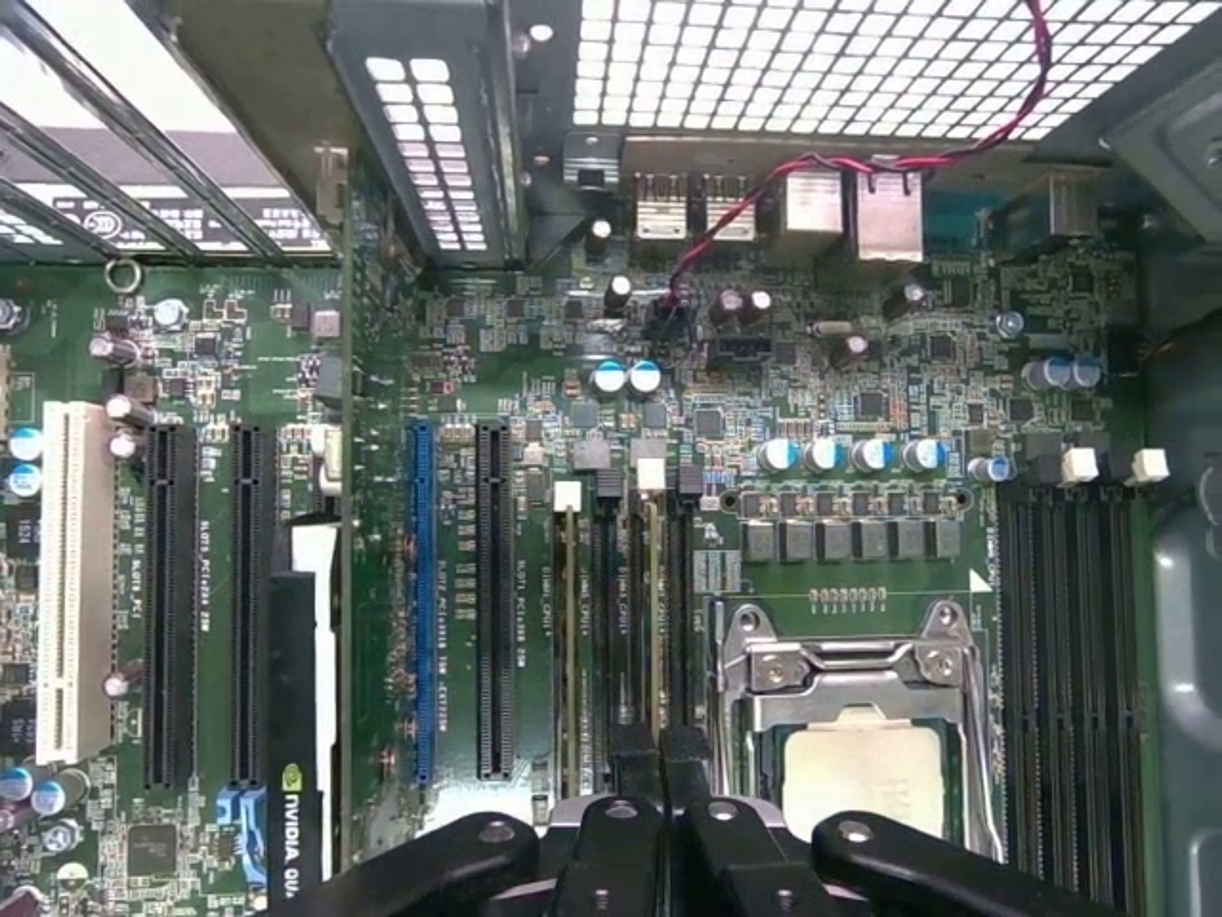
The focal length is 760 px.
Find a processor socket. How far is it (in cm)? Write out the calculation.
Location: (860, 734)
Opposite edges: (716, 732), (985, 729)
Apparent size = sqrt((985 - 716)^2 + (732 - 729)^2) = 269 px
True size ≈ 7.3 cm
Distance = focal length * true size / apparent size = 760 * 7.3 / 269 = 20.6 cm
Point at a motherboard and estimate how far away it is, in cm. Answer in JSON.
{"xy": [860, 383], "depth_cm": 21.0}
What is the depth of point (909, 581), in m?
0.208
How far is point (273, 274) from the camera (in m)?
0.199
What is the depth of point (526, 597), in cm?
20.0
